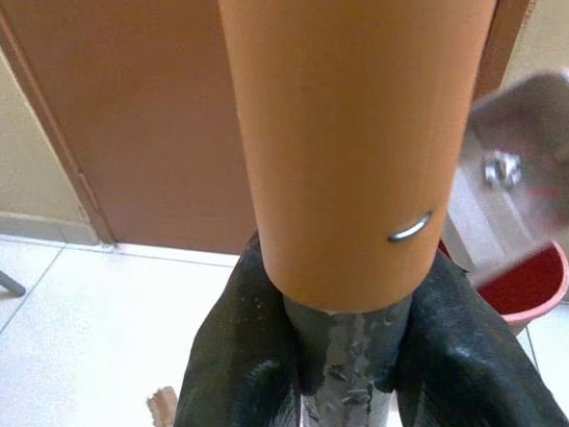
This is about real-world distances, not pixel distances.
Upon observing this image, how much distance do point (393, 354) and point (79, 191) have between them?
102.7 cm

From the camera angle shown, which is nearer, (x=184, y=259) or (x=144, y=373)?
(x=144, y=373)

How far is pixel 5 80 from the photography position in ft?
2.672

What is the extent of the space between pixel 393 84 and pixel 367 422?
0.065 metres

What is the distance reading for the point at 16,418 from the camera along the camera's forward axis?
32.35 inches

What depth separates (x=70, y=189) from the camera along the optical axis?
3.237 ft

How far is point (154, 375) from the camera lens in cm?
86.4

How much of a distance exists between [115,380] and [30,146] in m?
0.526

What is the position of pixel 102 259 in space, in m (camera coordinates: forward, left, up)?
(1.076, 0.458, -0.117)

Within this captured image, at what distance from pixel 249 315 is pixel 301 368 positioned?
0.62 inches

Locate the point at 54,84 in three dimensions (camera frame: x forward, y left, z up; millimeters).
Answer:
(792, 424, 237)

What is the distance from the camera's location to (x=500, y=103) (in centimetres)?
62.8

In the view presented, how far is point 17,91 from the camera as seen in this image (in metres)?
0.827

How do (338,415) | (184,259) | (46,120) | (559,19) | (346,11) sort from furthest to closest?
(184,259), (46,120), (559,19), (338,415), (346,11)

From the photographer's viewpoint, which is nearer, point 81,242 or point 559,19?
point 559,19

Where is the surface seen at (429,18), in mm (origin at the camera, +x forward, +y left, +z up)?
(44, -15, 21)

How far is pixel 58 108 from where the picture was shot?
0.827m

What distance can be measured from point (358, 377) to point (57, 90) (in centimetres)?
88.6

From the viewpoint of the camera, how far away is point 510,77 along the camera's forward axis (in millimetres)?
605

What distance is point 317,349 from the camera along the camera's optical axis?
6.5 cm

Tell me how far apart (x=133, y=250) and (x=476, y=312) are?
43.67 inches

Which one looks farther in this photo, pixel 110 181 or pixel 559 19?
pixel 110 181

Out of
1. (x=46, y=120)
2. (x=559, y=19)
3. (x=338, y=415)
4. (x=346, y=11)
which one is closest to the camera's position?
(x=346, y=11)
